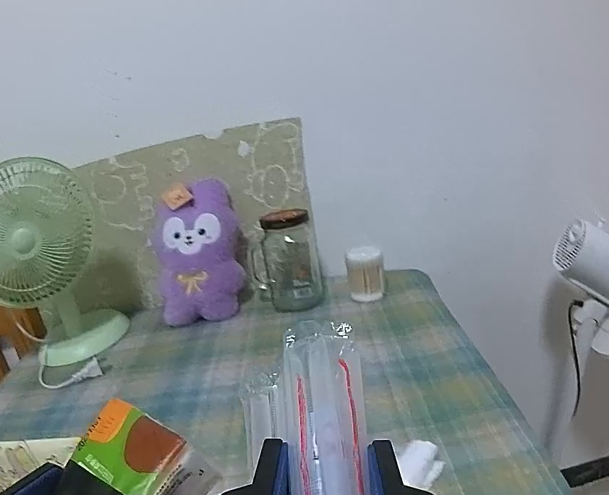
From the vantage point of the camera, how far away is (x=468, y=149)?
71.7cm

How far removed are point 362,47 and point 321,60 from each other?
70 millimetres

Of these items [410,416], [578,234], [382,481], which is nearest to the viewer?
[382,481]

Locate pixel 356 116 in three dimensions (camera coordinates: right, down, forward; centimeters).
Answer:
(8.1, -21.6, 70.3)

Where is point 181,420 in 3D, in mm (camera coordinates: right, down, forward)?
(-131, 177, 430)

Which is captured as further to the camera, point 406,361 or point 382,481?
point 406,361

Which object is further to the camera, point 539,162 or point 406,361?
point 539,162

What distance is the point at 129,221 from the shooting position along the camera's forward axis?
0.739 m

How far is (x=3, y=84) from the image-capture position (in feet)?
2.142

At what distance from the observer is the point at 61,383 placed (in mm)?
552

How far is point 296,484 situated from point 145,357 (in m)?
0.541

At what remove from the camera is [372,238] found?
0.756 m

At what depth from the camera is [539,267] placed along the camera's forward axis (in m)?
0.771

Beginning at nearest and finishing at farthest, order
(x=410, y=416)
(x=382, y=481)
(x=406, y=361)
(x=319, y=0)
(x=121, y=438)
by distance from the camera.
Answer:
1. (x=382, y=481)
2. (x=121, y=438)
3. (x=410, y=416)
4. (x=406, y=361)
5. (x=319, y=0)

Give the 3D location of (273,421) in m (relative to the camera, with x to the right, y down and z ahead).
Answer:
(-0.010, 0.052, 0.128)

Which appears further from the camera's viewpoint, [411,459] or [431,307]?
[431,307]

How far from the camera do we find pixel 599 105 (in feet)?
2.259

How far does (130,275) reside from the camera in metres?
0.763

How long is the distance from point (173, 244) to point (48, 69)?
1.360 ft

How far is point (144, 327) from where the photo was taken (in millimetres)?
696

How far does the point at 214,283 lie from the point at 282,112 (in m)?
0.291

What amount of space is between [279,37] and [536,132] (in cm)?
46.4

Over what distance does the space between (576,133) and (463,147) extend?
23.5 centimetres
